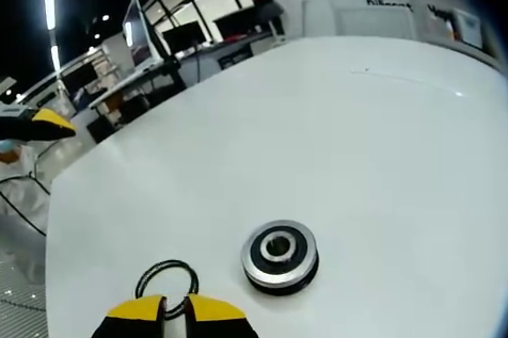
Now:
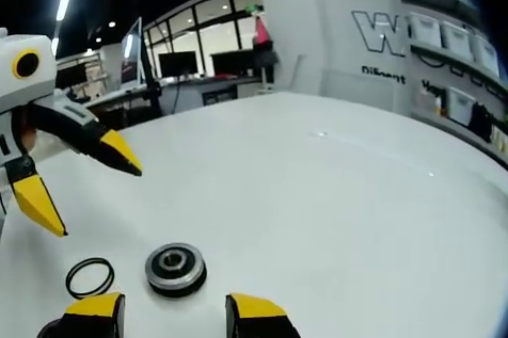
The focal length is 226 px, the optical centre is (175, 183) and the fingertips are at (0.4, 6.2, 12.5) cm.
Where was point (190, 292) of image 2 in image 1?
[304, 285]
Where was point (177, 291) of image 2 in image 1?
[290, 287]
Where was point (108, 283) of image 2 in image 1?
[193, 287]
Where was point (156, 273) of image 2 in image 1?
[258, 267]
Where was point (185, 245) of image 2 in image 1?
[287, 223]
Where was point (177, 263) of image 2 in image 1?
[285, 250]
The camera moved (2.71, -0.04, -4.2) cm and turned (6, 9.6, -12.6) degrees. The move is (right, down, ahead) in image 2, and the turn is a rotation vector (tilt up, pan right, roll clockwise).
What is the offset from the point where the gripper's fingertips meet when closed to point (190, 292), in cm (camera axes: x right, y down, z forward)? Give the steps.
In image 1: (304, 285)
Lens distortion: too large to triangulate
Depth: about 14.3 cm
Right of the camera: about 1.0 cm
Down from the camera: about 7.5 cm
Offset = (right, down, depth) - fingertips = (1.0, 7.5, 14.3) - (0.4, 6.2, 12.5) = (0.6, 1.3, 1.8) cm
Between the fingers? no
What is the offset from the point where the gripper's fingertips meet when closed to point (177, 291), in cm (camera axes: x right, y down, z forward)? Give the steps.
In image 1: (290, 287)
Lens distortion: too large to triangulate
Depth: about 14.0 cm
Right of the camera: about 0.1 cm
Down from the camera: about 7.3 cm
Offset = (right, down, depth) - fingertips = (0.1, 7.3, 14.0) - (0.4, 6.2, 12.5) = (-0.3, 1.1, 1.5) cm
Between the fingers? maybe
